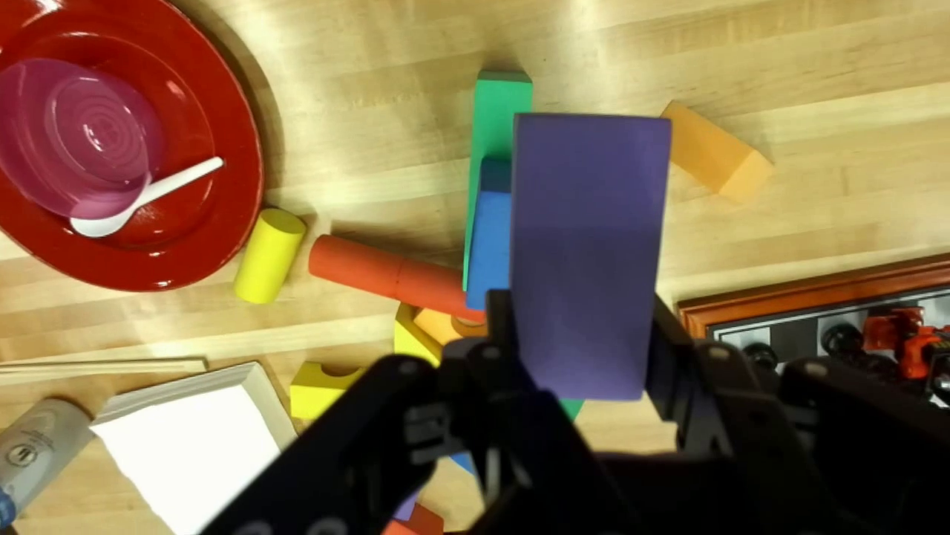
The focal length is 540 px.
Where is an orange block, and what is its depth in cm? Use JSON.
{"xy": [710, 154], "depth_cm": 39.6}
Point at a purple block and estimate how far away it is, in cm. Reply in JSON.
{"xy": [591, 158], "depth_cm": 13.2}
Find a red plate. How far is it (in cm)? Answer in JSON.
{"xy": [130, 38], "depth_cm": 40.5}
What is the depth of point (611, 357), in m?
0.145
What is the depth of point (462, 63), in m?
0.412
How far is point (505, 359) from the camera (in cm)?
12.4
